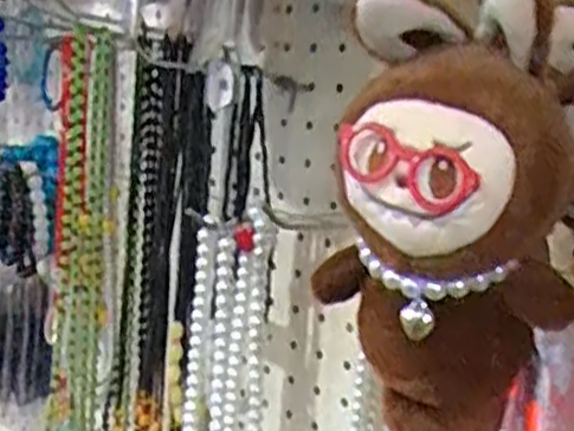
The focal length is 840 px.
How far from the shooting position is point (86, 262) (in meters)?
0.616

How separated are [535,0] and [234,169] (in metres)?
0.301

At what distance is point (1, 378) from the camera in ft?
2.647

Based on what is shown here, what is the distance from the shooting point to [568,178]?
28.3cm

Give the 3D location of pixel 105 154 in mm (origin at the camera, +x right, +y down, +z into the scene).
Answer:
(-135, -45, 626)

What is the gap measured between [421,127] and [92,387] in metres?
0.438

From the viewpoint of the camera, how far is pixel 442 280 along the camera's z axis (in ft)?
0.918

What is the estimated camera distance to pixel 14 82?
32.76 inches

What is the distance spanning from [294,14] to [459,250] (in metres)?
0.338

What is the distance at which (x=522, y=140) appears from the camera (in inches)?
10.52

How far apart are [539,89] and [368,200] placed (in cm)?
6.7

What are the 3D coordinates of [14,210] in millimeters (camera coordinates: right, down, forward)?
(-224, -4, 690)

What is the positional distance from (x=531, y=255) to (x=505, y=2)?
0.280 ft

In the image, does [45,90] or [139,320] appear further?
[45,90]

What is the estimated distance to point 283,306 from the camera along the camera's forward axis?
0.570m

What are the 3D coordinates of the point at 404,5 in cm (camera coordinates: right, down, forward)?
(3.8, -6.9, 27.7)

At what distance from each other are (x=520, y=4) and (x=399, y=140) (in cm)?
5.5

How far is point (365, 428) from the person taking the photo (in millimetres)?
461

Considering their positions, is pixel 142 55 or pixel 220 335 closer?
pixel 220 335

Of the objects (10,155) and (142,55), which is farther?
(10,155)

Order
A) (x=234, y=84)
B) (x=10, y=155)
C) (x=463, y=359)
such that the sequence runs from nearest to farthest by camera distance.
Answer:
1. (x=463, y=359)
2. (x=234, y=84)
3. (x=10, y=155)

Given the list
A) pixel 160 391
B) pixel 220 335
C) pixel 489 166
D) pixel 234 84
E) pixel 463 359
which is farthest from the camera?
pixel 160 391

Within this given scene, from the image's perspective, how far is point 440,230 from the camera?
0.267 meters
